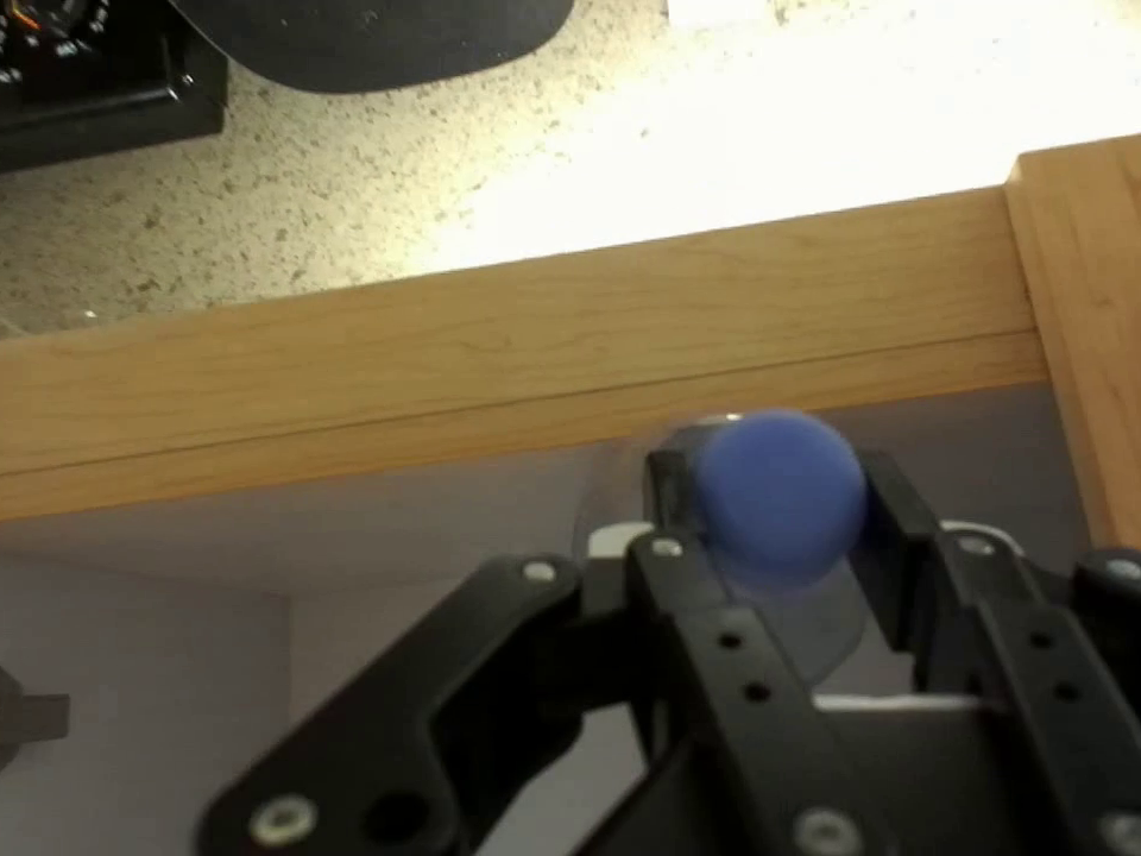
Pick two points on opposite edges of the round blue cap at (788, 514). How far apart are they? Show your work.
Physical size: about 3.2 cm
Endpoints: (758, 413), (810, 584)
Size in the image = sqrt((810 - 758)^2 + (584 - 413)^2) = 179 px
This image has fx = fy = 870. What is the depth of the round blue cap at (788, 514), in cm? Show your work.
Distance = focal length * physical size / size in the image = 870 * 3.2 / 179 = 15.6 cm
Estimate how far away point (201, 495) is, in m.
0.294
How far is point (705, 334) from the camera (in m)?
0.278
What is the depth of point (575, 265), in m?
0.291
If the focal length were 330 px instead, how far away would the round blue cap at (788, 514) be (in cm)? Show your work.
Distance = focal length * physical size / size in the image = 330 * 3.2 / 179 = 5.9 cm
